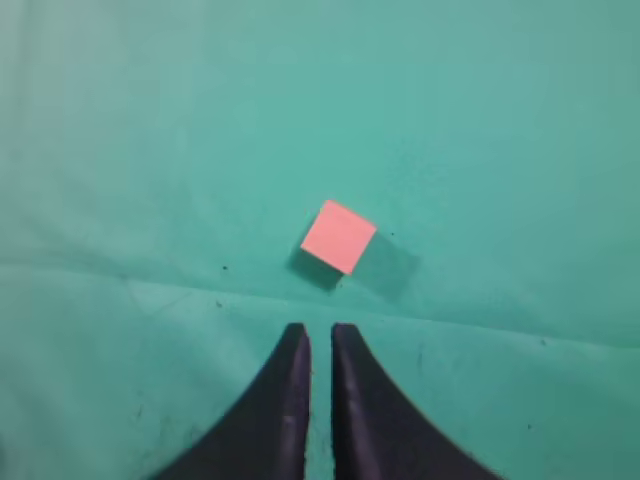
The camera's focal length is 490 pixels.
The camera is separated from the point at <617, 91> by 30 cm.
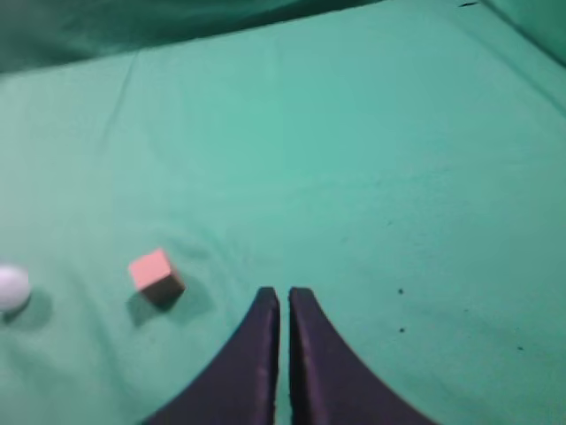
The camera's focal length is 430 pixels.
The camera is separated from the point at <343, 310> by 34 cm.
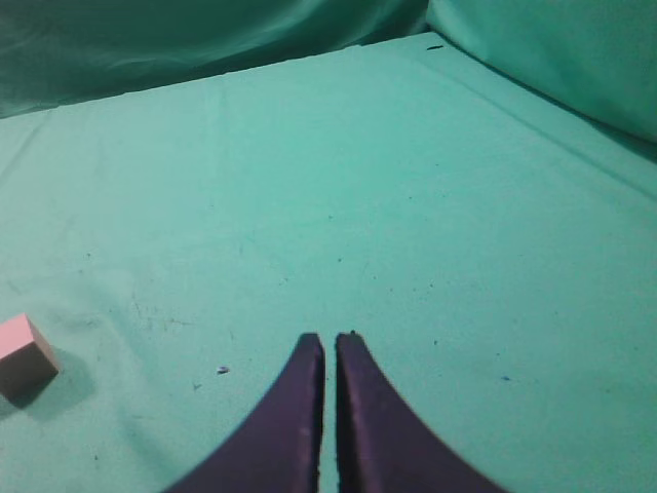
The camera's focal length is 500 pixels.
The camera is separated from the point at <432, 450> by 7 cm.
